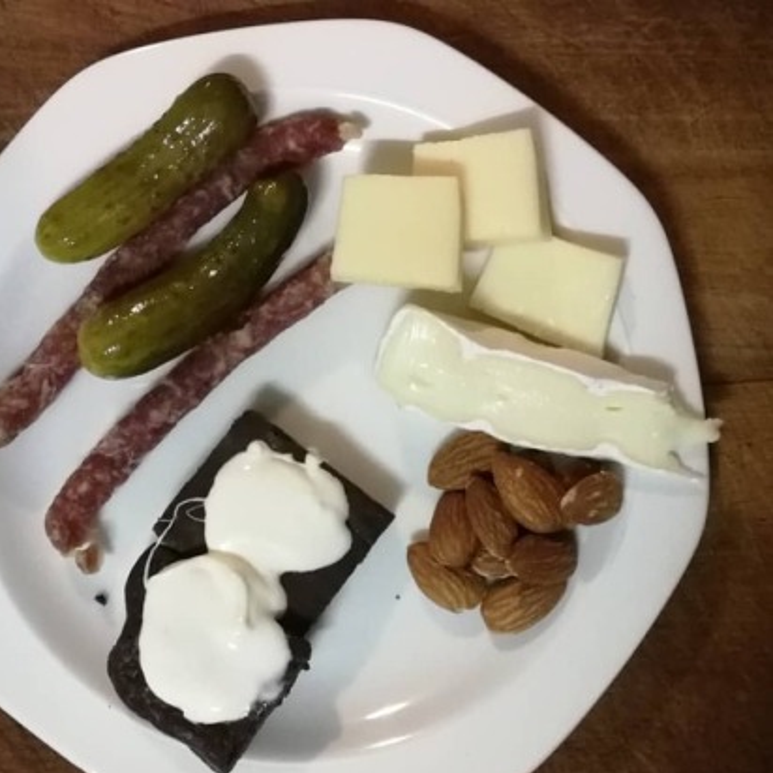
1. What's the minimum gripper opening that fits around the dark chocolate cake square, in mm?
~51 mm
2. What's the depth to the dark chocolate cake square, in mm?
~520 mm
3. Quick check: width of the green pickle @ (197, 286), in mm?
~22 mm
